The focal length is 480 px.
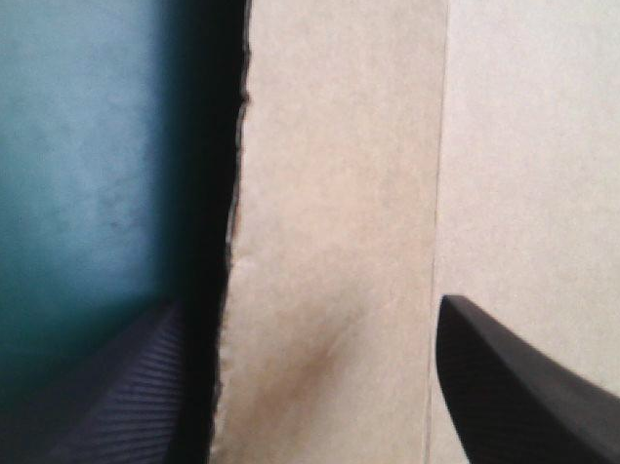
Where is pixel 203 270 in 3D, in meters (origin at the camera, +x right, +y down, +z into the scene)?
(-0.026, 0.009, 0.120)

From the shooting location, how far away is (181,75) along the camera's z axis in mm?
110

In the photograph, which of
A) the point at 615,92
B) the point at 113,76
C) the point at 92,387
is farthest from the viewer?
the point at 615,92

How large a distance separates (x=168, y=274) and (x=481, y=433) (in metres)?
0.075

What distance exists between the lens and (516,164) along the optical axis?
0.623ft

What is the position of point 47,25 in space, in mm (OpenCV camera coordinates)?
(-52, -41, 94)

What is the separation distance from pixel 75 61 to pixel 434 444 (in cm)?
16.1

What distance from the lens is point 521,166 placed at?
192 millimetres

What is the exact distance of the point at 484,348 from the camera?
9.3cm

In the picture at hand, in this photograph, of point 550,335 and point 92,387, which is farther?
point 550,335

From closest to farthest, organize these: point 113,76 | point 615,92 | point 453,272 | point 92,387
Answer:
point 92,387 → point 113,76 → point 453,272 → point 615,92

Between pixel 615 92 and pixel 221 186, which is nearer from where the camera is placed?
pixel 221 186

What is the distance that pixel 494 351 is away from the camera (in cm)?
9.1

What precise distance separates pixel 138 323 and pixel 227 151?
0.149 feet

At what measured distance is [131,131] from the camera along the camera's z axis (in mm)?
105

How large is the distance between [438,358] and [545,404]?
47 mm

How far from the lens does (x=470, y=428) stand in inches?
4.06

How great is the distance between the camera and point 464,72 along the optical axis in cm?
16.7

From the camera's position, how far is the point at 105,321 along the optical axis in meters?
0.108

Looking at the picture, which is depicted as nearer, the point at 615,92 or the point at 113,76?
the point at 113,76

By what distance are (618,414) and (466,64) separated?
0.129 meters

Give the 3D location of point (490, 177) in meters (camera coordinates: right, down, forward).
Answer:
(0.067, -0.020, 0.181)

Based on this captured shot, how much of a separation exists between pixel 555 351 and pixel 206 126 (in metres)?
0.185
